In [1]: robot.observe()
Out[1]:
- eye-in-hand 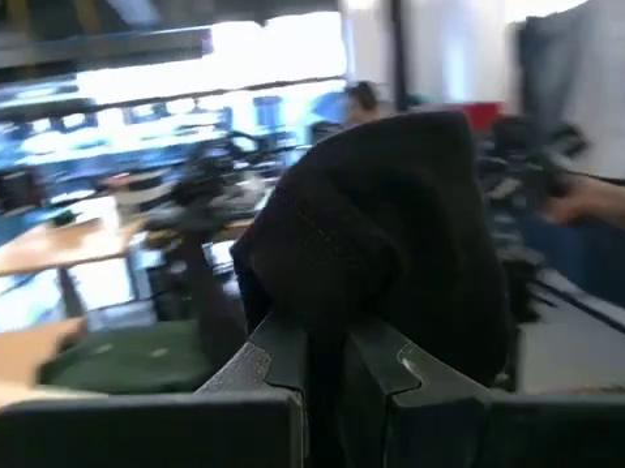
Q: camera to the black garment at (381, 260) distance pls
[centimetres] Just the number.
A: 9.5
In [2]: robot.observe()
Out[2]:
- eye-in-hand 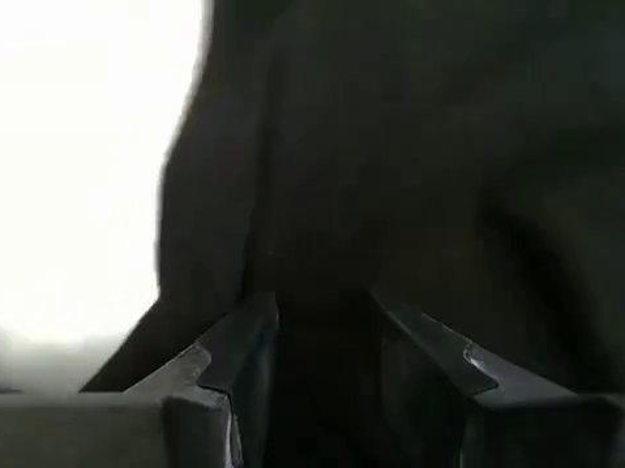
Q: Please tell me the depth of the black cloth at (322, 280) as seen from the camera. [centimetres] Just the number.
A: 11.4
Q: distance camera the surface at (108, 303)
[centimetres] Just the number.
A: 10.7
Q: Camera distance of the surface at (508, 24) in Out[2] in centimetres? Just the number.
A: 12.3
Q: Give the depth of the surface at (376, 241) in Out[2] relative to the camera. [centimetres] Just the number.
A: 11.7
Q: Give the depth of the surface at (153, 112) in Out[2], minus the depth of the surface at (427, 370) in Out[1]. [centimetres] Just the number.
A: 4.3
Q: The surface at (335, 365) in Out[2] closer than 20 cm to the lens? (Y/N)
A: Y.
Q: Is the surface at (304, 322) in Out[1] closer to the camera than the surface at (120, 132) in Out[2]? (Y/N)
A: Y.
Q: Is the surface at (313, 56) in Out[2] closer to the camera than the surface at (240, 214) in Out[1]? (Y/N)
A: Y.
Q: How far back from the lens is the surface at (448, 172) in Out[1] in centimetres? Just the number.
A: 10.9
